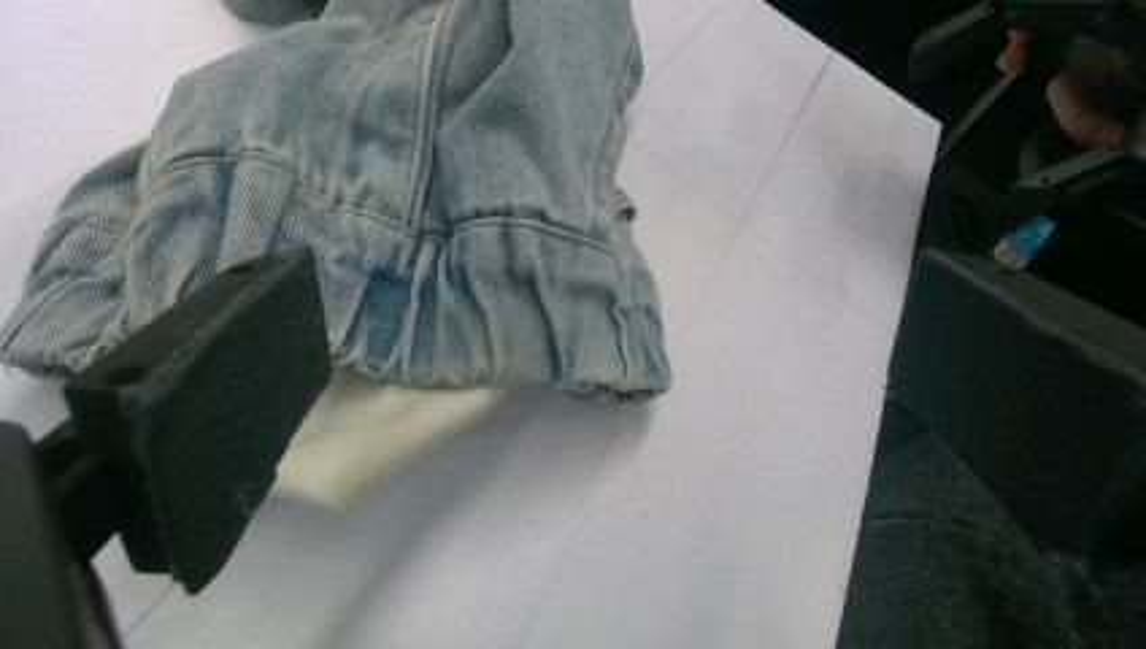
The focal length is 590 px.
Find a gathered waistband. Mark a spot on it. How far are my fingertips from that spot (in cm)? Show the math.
Where the fingertips would meet: at (598, 299), depth ~ 10.8 cm
Gathered waistband: at (501, 312), depth ~ 15.8 cm
Forward = object depth - fingertip depth = 15.8 - 10.8 = 5.0 cm
Right of the fingertips ~ -2.4 cm
Down from the fingertips ~ 0.1 cm
Distance = sqrt(forward**2 + right**2 + down**2) = sqrt(5.0**2 + (-2.4)**2 + 0.1**2) = 5.5 cm
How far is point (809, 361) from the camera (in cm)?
29.3
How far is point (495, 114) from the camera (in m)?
0.164
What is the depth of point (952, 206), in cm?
89.6
